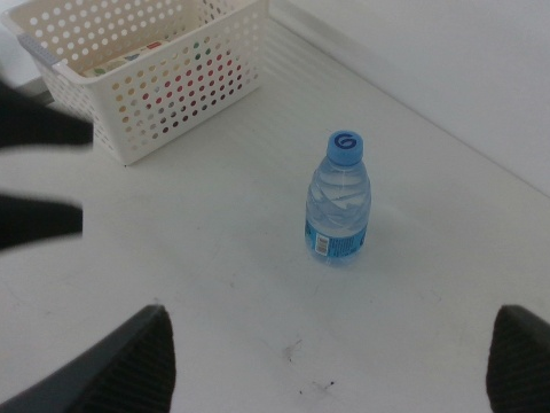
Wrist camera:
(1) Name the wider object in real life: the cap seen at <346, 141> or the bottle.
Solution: bottle
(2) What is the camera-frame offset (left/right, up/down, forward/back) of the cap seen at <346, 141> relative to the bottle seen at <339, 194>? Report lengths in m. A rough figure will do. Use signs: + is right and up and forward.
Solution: [0.00, 0.05, -0.03]
